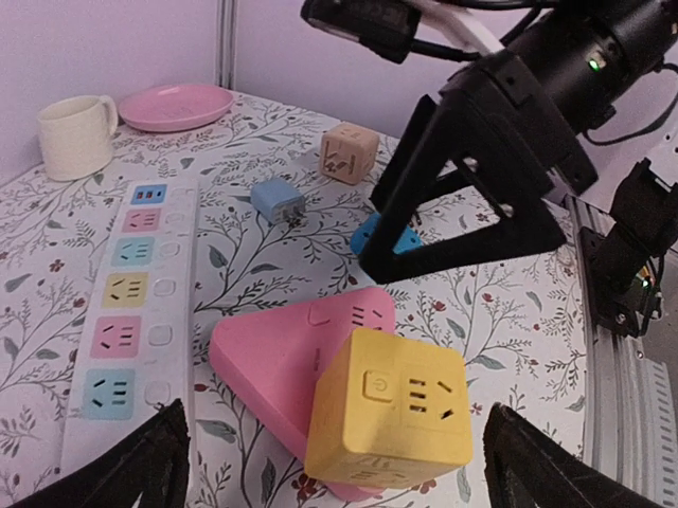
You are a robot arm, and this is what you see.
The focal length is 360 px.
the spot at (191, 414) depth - 18.6 cm
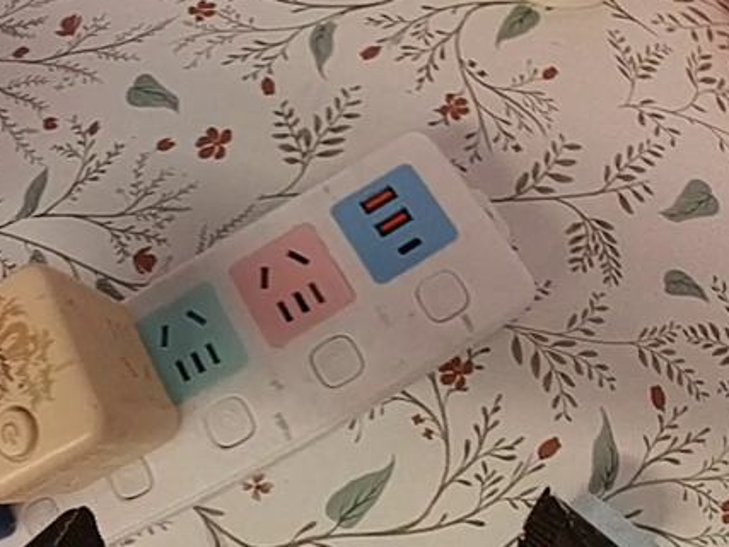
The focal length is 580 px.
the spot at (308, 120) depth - 24.9 cm
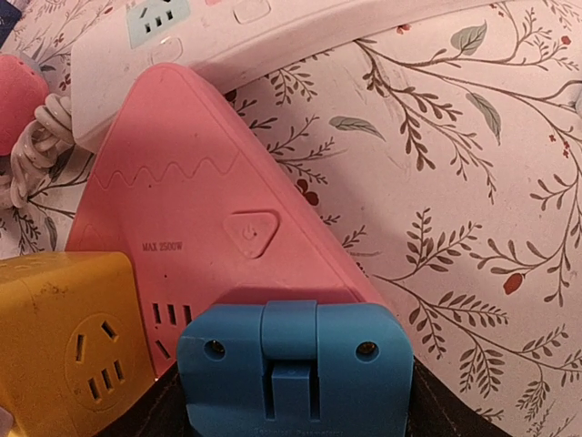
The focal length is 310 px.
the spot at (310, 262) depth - 8.6 cm
